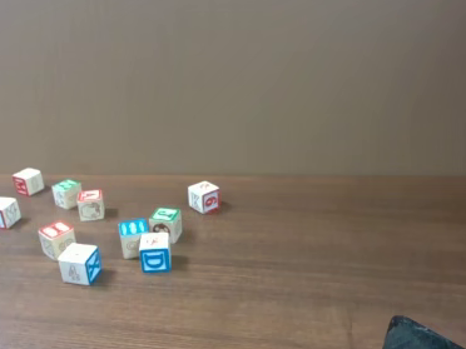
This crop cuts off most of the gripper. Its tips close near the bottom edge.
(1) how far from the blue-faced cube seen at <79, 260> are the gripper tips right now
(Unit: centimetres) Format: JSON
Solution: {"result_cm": 32.1}
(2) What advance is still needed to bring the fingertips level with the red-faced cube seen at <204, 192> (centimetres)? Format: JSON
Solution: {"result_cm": 39.1}
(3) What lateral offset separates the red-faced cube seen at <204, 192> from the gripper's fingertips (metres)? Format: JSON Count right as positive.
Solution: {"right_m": 0.018}
